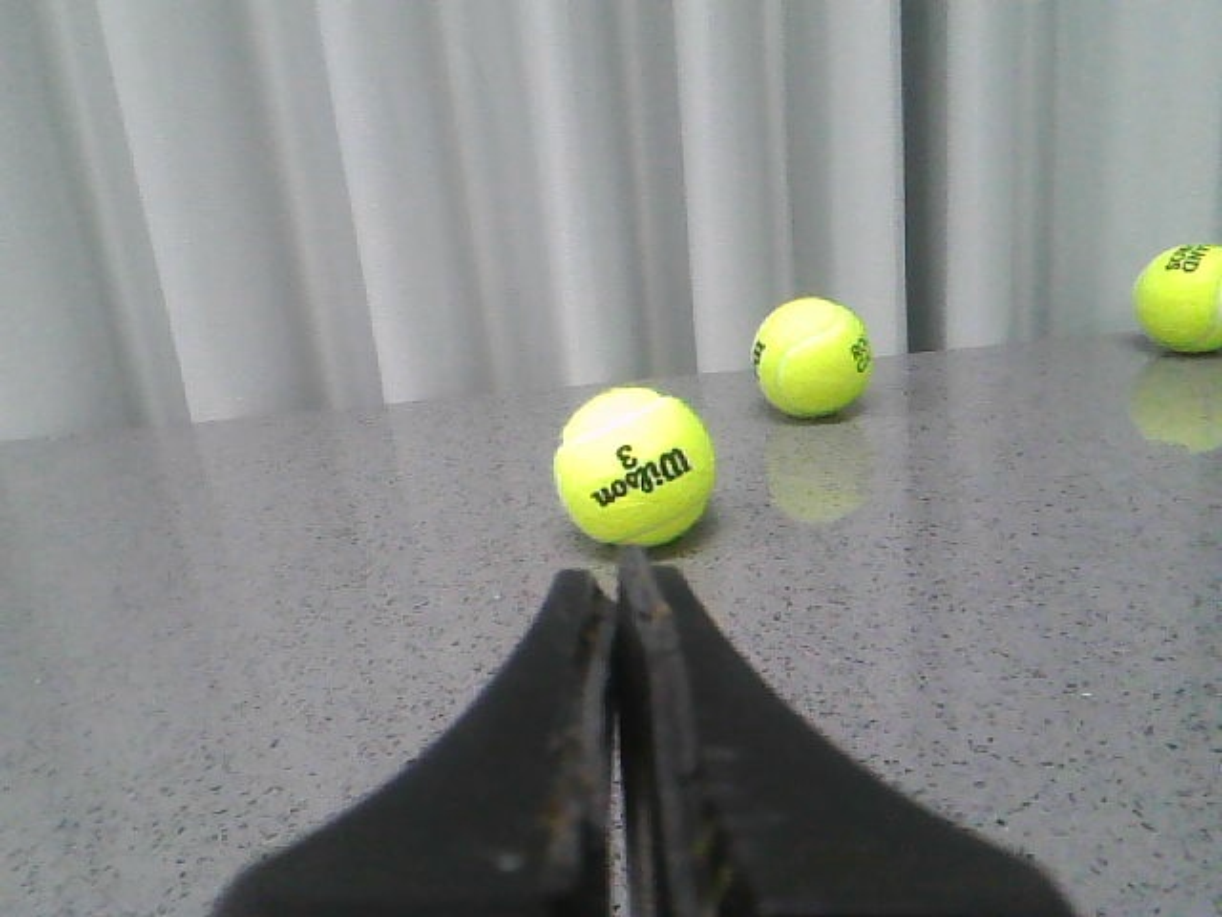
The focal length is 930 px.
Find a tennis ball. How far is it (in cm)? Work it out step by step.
Pixel: (634, 469)
Endpoints: (554, 467), (713, 467)
Apparent size = 713 - 554 = 159 px
Actual size ≈ 6.6 cm
Depth = focal length * actual size / apparent size = 930 * 6.6 / 159 = 38.6 cm
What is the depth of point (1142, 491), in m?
0.40
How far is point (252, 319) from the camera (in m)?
0.67
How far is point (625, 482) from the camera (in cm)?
36.9
